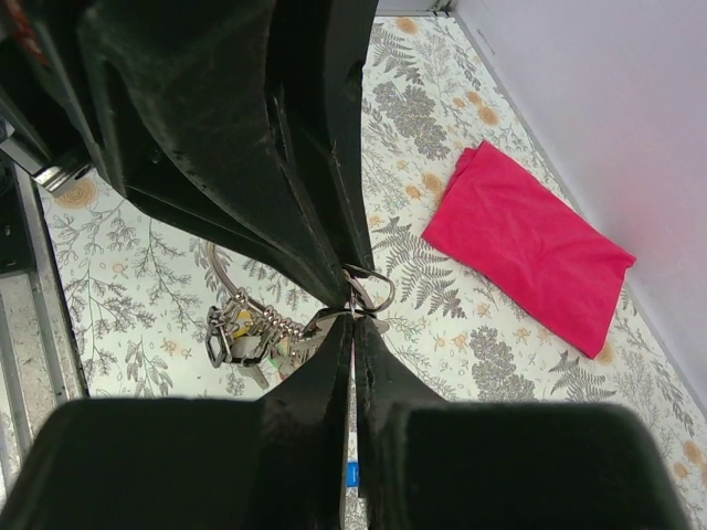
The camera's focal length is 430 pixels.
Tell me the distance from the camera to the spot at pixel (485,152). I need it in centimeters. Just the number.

64.0

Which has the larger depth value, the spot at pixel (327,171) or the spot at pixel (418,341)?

spot at pixel (418,341)

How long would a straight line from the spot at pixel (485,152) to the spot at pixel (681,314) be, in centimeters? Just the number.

37.4

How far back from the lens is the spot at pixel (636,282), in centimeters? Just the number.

66.8

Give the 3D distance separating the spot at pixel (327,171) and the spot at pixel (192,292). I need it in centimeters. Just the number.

36.8

